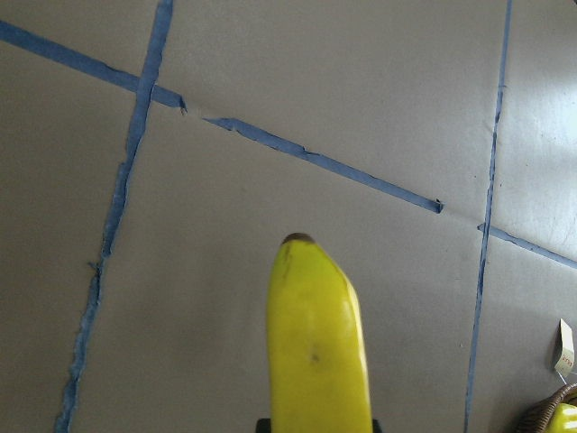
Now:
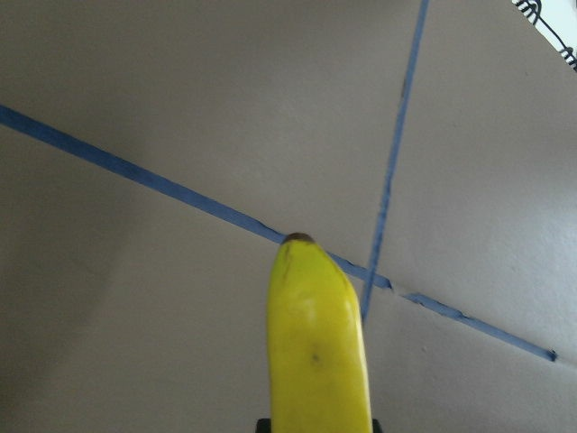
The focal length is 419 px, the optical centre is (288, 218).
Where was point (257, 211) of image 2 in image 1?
out of view
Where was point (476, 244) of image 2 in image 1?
[324, 65]
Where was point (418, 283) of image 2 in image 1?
[233, 106]
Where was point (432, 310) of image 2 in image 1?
[257, 142]
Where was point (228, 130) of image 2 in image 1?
out of view
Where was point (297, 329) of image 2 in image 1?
moved
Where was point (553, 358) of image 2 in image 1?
[438, 209]
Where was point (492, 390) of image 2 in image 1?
[353, 242]
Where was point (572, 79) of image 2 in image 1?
out of view
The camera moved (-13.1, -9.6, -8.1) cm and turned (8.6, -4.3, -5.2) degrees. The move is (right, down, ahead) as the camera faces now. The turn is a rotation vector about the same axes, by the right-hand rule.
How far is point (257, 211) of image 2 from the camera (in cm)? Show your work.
Same point in image 1: out of view, so can't triangulate
Estimated depth ≈ 30.6 cm
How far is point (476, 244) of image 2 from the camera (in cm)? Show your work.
Same point in image 1: (324, 65)
Lens distortion: small
Without the rotation = (324, 65) rotated by (-8.6, 4.3, 5.2) degrees = (364, 137)
Parallax in x = 364 - 476 = -112 px
Pixels from centre = 364 - 288 = 76 px
Depth = (focal length × move right - pixels from centre × move ahead) / parallax = (419 × (-13.1) - 76 × (-8.1)) / (-112) = (-5488.9 - (-615.6)) / (-112) = -4873.3 / (-112) = 43.5 cm
